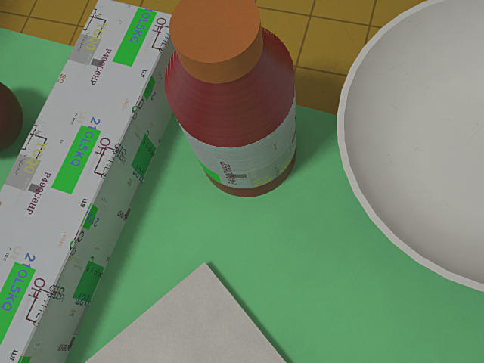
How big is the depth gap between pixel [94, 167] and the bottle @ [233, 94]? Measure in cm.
5.1 cm more distance.
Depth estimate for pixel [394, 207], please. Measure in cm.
About 23.7 cm.
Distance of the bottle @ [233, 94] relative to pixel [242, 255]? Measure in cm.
roughly 10.0 cm
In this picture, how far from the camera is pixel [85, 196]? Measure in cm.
Depth: 22.6 cm.
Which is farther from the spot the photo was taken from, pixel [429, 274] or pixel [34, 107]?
Pixel [34, 107].
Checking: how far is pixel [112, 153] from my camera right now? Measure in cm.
It's about 23.2 cm away.
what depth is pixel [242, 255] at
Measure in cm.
Roughly 25.3 cm from the viewpoint.
